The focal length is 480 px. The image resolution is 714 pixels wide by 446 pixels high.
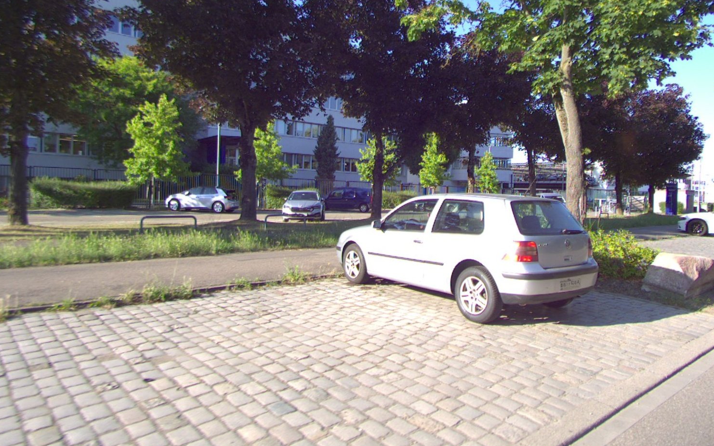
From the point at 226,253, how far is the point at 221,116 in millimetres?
10933

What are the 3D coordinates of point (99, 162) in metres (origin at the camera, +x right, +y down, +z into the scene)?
(-19.94, -4.53, 37.35)

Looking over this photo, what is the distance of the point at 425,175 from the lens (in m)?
43.4

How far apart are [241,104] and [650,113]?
32.0 m

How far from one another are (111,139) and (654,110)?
137 ft

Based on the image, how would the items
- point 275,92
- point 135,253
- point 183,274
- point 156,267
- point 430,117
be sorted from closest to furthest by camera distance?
point 183,274
point 156,267
point 135,253
point 275,92
point 430,117

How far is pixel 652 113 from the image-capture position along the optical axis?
114 ft

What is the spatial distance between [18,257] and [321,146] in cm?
4522

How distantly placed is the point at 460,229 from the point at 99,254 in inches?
242

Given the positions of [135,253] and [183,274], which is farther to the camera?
[135,253]

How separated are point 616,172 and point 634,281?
35368 millimetres

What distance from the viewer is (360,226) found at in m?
7.69

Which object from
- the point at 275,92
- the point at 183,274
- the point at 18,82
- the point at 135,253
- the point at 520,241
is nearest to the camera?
the point at 520,241

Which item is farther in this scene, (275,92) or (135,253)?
(275,92)

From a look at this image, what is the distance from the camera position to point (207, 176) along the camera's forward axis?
1643 inches

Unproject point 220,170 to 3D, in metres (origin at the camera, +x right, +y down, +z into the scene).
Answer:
(-11.80, -4.43, 41.59)

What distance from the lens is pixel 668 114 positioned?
39487 mm

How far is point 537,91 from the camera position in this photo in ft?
31.0

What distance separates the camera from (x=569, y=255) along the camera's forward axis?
17.8ft

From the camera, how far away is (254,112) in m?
16.5

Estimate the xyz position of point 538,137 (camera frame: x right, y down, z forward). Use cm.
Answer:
(1075, -488, 2776)

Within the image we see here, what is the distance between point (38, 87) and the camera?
46.0 ft

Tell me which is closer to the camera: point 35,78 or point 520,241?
point 520,241
